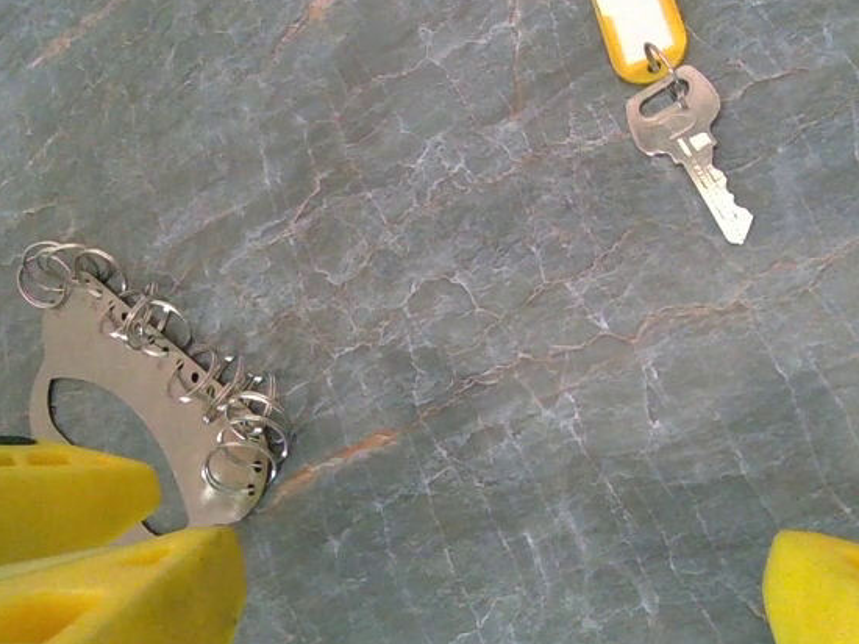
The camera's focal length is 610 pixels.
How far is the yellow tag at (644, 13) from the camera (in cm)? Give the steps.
True span ≈ 2.2 cm
Endpoints: (600, 27), (676, 3)
Span in pixels = √((676 - 600)² + (27 - 3)²) = 80 px
Distance from the camera = focal length × true span / span in pixels = 610 × 2.2 / 80 = 16.8 cm
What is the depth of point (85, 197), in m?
0.274
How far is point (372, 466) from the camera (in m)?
0.195
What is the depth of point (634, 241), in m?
0.172
